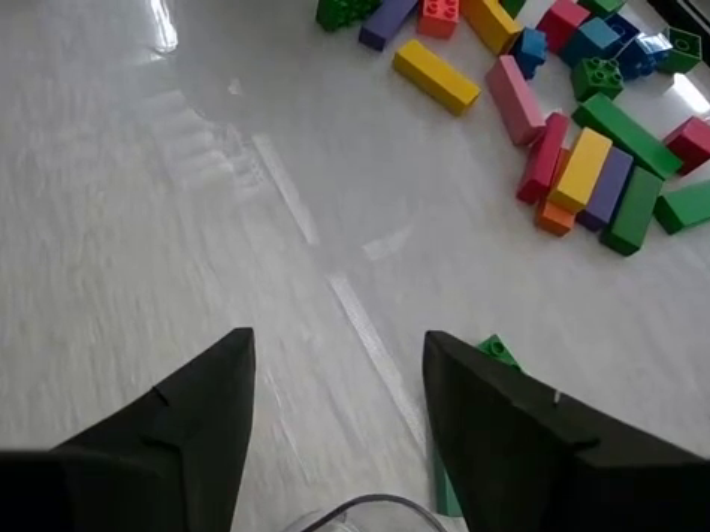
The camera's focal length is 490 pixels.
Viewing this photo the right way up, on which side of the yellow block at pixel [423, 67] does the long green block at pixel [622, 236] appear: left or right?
right
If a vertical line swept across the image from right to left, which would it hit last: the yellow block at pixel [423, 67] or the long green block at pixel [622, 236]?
the yellow block
